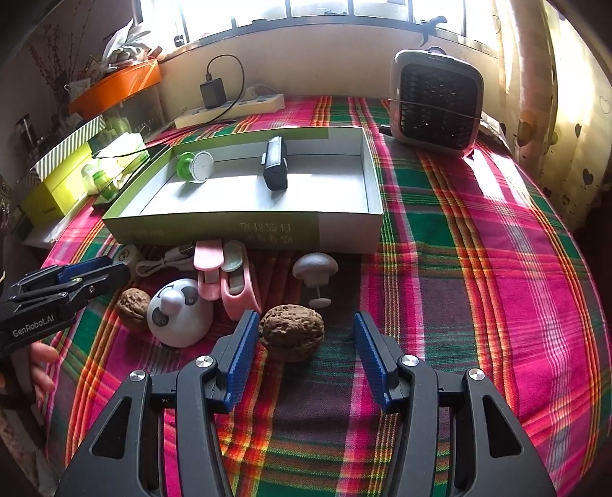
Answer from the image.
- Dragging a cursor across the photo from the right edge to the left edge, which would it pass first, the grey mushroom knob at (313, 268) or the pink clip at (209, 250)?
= the grey mushroom knob
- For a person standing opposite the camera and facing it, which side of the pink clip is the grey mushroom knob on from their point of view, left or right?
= left
